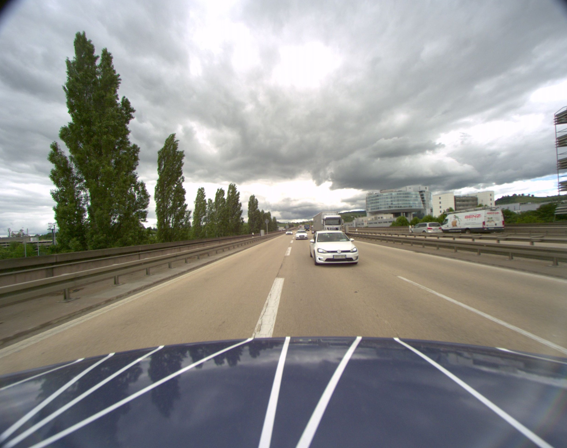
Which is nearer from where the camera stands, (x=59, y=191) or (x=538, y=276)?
(x=538, y=276)

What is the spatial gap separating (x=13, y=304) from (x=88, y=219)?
73.1 ft

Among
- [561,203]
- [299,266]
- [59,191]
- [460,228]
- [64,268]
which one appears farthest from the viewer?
[561,203]

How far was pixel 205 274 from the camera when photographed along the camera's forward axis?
8.30 metres

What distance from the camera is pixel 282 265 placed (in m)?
9.87

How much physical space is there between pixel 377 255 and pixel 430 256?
2.57 m

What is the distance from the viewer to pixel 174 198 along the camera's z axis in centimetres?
2855

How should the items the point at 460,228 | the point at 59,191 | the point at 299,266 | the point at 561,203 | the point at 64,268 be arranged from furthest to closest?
the point at 561,203 > the point at 460,228 > the point at 59,191 > the point at 299,266 > the point at 64,268

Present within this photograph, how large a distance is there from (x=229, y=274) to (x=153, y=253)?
149 inches

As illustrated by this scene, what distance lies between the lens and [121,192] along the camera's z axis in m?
18.5

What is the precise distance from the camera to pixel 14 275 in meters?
4.79

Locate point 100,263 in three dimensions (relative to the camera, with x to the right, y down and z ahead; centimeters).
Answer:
(-582, 126, 682)

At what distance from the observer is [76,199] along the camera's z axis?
1917 centimetres

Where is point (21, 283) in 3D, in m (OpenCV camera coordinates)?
(-5.98, 1.36, 4.93)

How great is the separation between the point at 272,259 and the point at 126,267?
6.81 m

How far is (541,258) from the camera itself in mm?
6268

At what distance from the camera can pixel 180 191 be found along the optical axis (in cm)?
2947

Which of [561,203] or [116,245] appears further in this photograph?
[561,203]

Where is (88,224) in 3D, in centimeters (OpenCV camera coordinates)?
(-1547, 7, 1717)

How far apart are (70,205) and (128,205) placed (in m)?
3.61

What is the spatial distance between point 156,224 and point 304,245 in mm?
20680

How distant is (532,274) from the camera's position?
6.11 m

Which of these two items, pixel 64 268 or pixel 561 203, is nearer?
pixel 64 268
